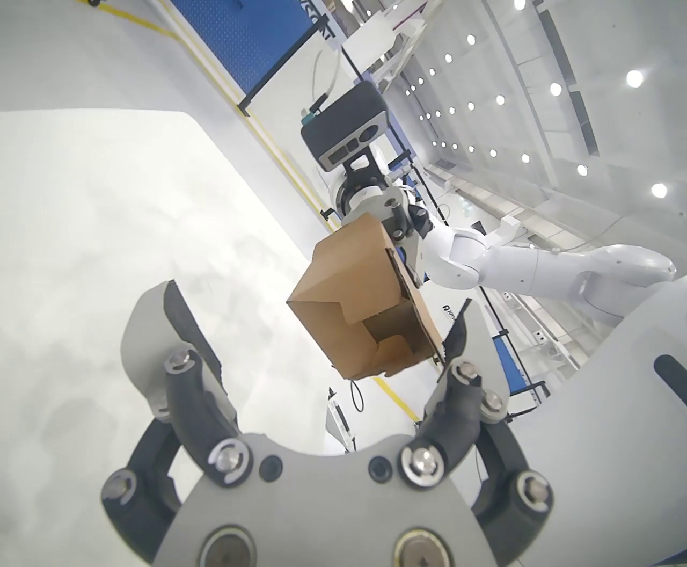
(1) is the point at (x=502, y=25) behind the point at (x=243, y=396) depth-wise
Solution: yes
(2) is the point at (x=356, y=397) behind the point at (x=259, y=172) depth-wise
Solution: no
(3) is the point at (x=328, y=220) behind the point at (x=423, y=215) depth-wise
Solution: yes
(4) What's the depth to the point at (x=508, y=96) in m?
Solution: around 4.12 meters
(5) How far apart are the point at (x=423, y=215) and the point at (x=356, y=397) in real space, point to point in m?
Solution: around 1.73 meters
